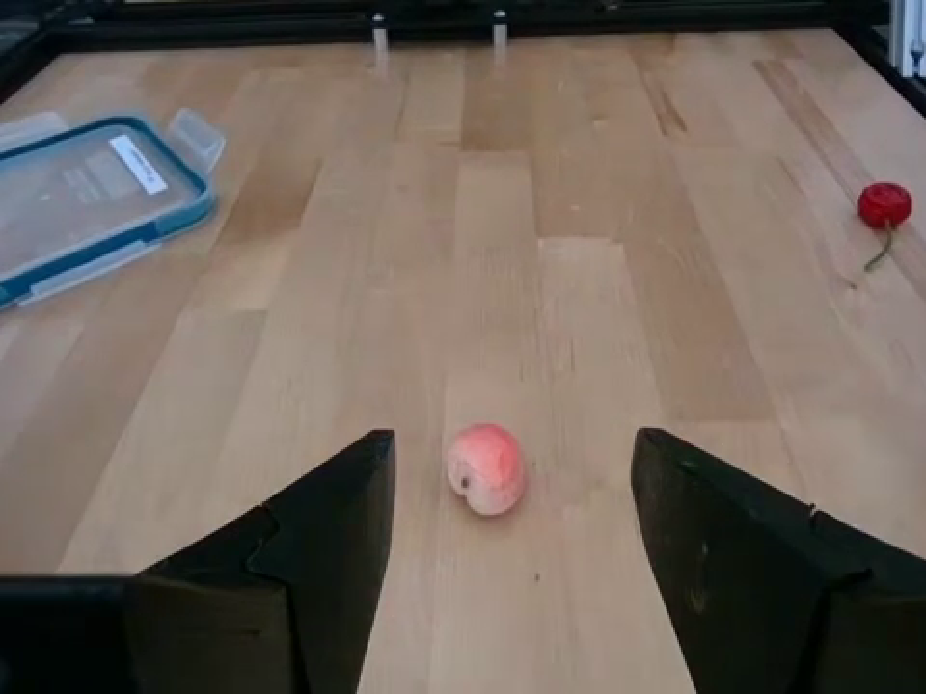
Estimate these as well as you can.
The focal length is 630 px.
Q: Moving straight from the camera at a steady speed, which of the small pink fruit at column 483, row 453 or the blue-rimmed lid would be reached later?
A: the blue-rimmed lid
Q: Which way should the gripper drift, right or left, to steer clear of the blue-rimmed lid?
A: right
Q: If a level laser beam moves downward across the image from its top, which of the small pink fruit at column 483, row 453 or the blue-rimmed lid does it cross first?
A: the blue-rimmed lid
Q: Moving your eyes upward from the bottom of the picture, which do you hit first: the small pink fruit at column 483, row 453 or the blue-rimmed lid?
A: the small pink fruit
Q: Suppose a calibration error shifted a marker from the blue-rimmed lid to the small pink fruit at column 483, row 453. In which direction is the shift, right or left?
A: right
